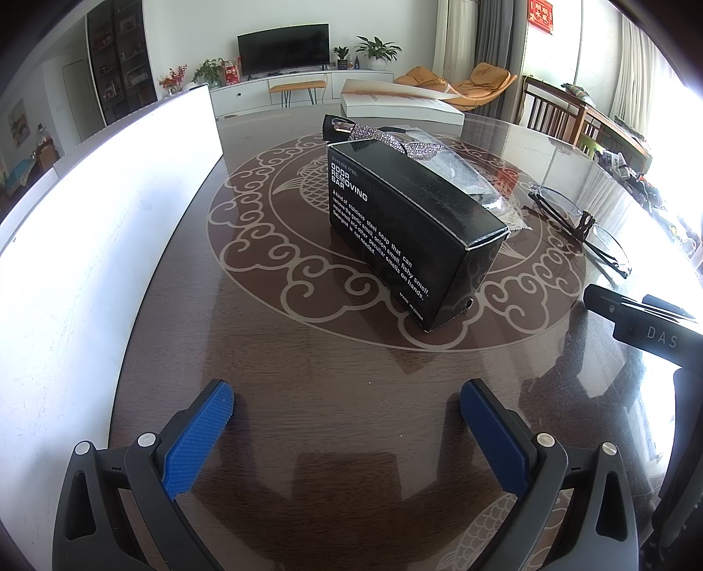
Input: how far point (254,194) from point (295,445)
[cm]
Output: I get 20.1 centimeters.
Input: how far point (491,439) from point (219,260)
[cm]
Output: I get 18.1 centimeters.
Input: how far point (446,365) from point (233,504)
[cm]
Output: I get 11.8 centimeters.
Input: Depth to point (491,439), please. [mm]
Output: Close to 77 millimeters.
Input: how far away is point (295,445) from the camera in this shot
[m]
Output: Point (295,445) sits about 0.103 meters away.
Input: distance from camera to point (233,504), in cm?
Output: 8.5 centimeters.
